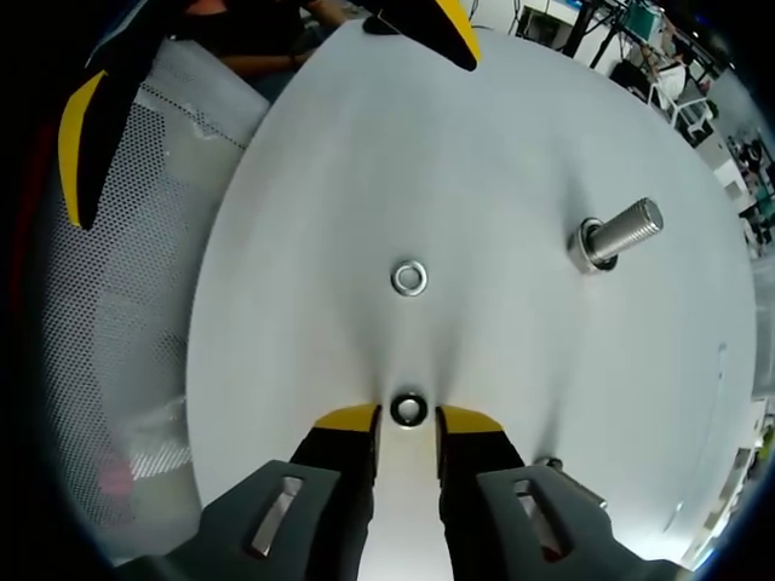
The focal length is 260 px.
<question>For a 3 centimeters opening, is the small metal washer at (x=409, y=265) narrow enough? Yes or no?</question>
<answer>Yes.</answer>
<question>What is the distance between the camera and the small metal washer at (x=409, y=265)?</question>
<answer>13.5 centimeters.</answer>
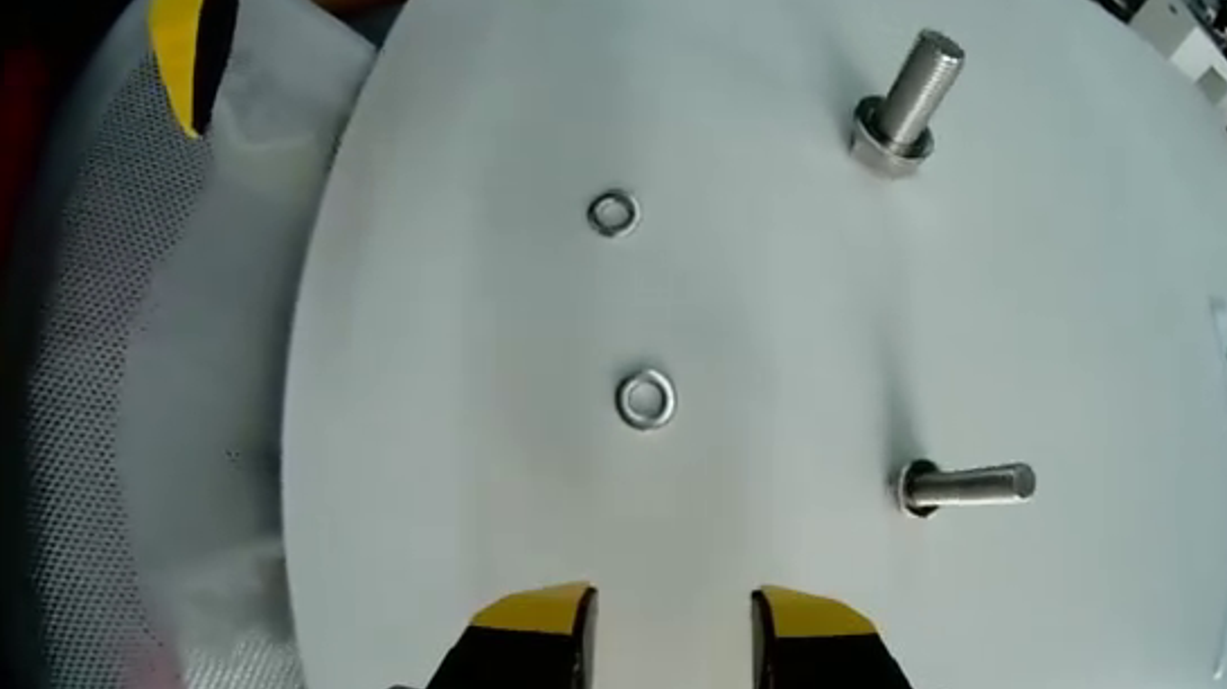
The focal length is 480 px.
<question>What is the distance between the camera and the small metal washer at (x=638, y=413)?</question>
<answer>15.1 centimeters.</answer>
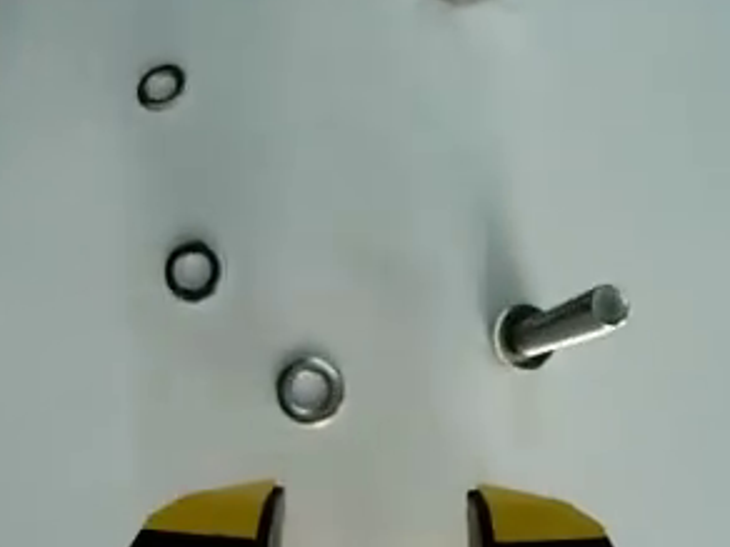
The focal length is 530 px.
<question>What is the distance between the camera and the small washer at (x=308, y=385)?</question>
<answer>14.6 centimeters.</answer>
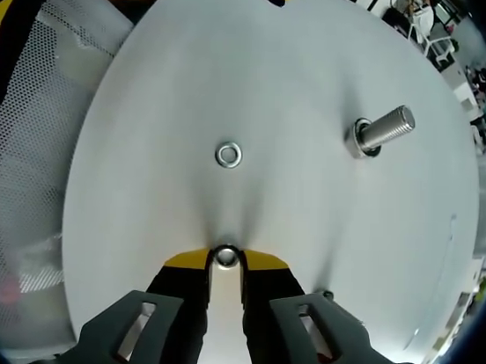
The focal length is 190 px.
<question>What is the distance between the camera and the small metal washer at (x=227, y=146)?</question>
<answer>13.5 centimeters.</answer>
